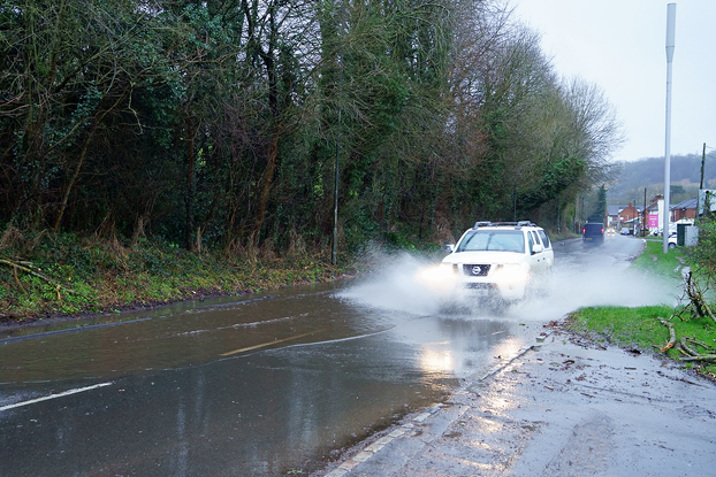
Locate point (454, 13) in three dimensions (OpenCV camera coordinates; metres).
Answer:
(3.83, -8.97, 23.91)

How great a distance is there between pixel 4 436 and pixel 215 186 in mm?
14524

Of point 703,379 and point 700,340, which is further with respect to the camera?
point 700,340

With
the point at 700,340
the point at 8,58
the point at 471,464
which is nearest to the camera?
the point at 471,464

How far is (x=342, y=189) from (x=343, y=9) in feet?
26.6

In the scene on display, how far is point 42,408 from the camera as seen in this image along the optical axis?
5939 mm

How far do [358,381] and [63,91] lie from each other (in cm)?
1034

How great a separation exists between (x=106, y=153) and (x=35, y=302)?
18.6 feet

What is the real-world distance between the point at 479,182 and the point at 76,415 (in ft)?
114

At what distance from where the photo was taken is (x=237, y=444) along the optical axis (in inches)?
198

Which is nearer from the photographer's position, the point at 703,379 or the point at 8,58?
the point at 703,379

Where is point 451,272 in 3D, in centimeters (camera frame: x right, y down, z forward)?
(213, 78, 1352)

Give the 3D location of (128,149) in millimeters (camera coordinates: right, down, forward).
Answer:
(-6349, -2448, 16516)

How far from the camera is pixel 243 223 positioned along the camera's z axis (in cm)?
1990

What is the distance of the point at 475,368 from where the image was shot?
8.03 meters

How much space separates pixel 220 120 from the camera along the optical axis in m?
17.1

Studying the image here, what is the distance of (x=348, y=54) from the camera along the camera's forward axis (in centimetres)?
1989

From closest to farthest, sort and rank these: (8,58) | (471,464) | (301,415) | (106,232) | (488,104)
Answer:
(471,464) → (301,415) → (8,58) → (106,232) → (488,104)

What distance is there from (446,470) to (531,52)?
43200mm

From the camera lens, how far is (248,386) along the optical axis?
6.85 meters

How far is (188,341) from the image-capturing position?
9.56 metres

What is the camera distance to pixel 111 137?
51.8ft
